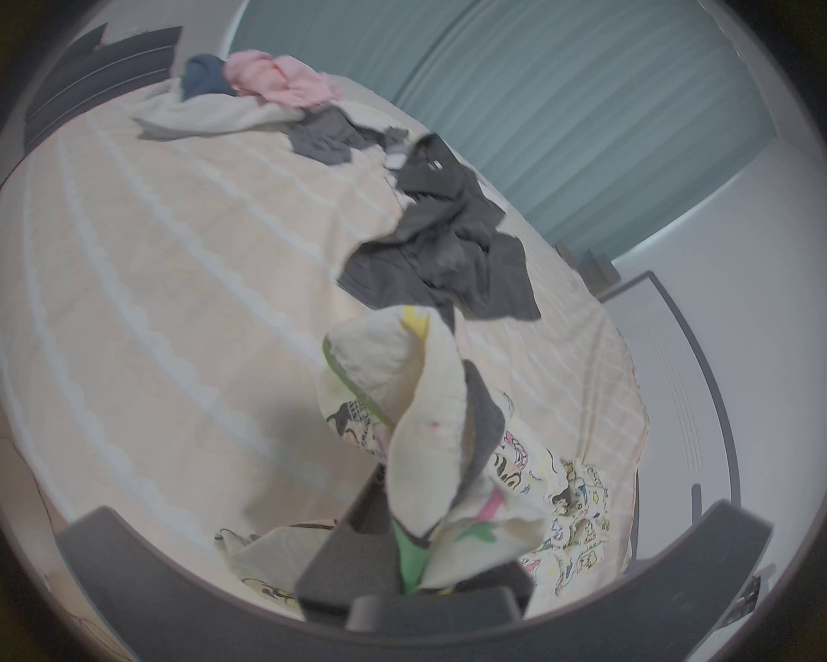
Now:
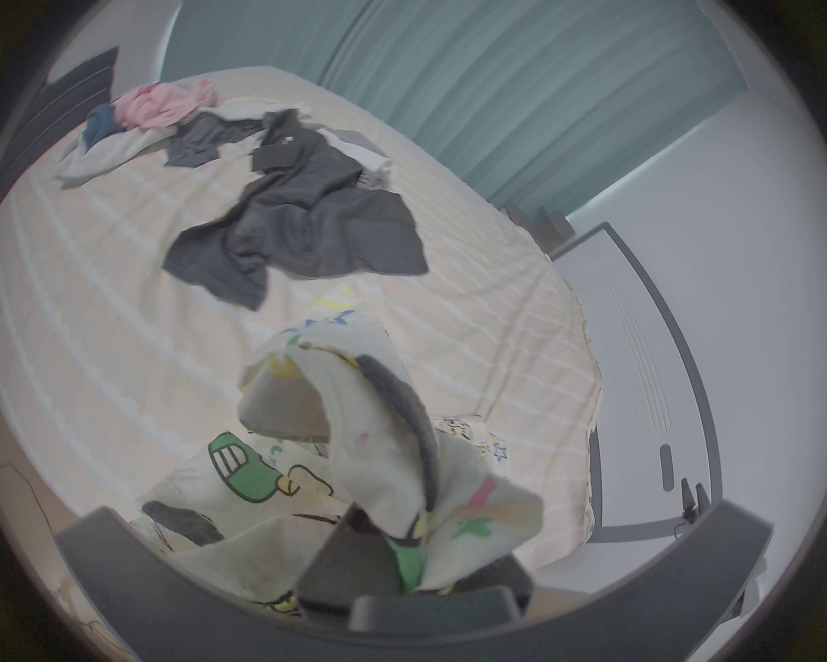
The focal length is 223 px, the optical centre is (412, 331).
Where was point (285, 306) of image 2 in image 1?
[469, 349]
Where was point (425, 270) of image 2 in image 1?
[538, 317]
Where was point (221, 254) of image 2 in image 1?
[418, 282]
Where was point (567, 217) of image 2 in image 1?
[613, 262]
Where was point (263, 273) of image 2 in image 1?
[451, 310]
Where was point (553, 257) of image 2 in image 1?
[601, 301]
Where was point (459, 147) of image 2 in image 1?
[522, 187]
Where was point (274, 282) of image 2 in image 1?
[457, 321]
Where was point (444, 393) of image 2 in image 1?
[563, 434]
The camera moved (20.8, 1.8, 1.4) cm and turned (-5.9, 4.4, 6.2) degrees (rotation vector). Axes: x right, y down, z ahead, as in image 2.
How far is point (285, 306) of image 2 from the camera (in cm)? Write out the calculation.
Match in image 1: (469, 349)
Lens distortion: too large to triangulate
Depth: about 26.0 cm
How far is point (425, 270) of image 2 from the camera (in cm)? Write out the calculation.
Match in image 1: (538, 317)
Lens distortion: too large to triangulate
Depth: about 45.2 cm
